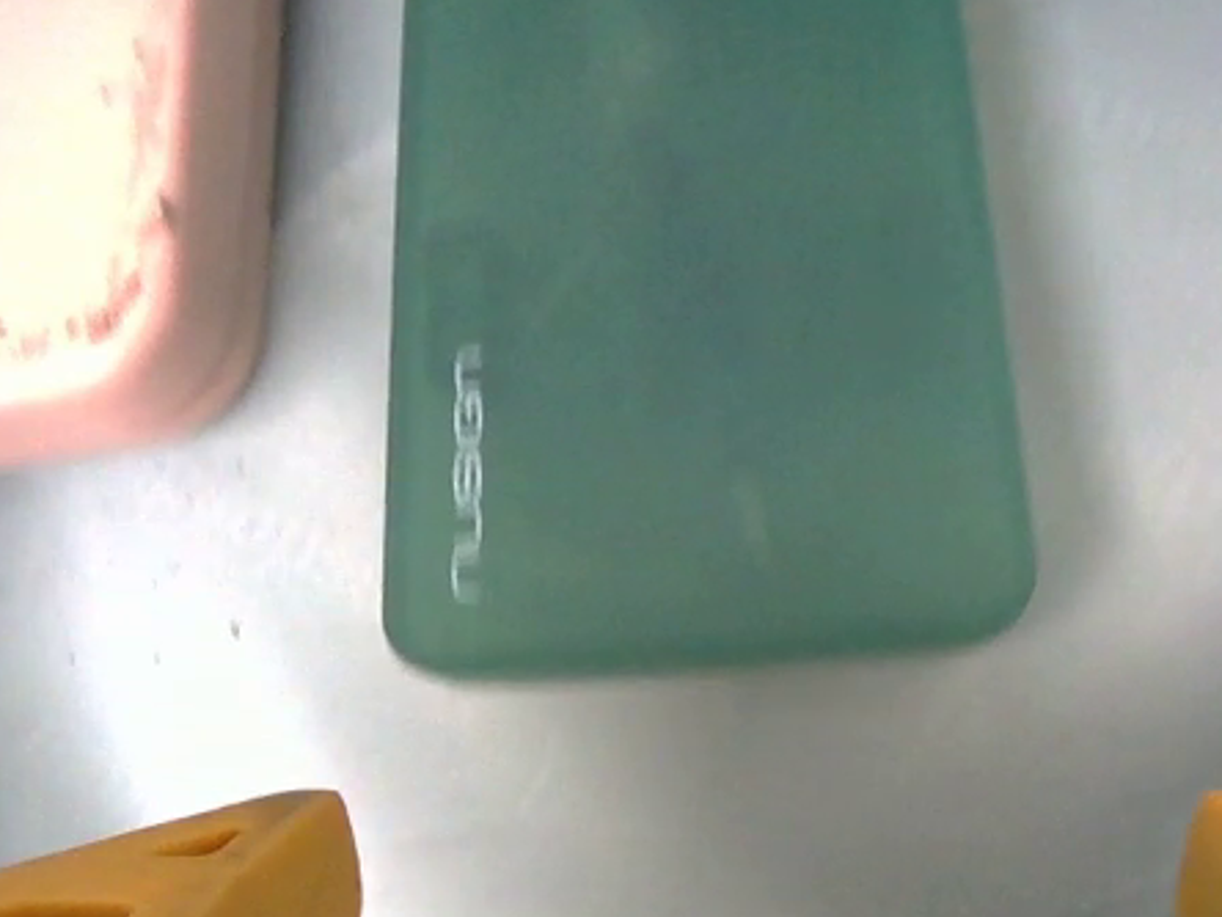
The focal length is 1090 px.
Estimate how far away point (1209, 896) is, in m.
0.090
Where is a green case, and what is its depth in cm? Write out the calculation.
Location: (703, 425)
Opposite edges: (400, 236), (989, 236)
Span in the image = 989 - 400 = 589 px
Real span ≈ 7.4 cm
Distance = focal length * real span / span in the image = 1090 * 7.4 / 589 = 13.7 cm
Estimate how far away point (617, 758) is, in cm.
13.6
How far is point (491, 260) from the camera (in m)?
0.135
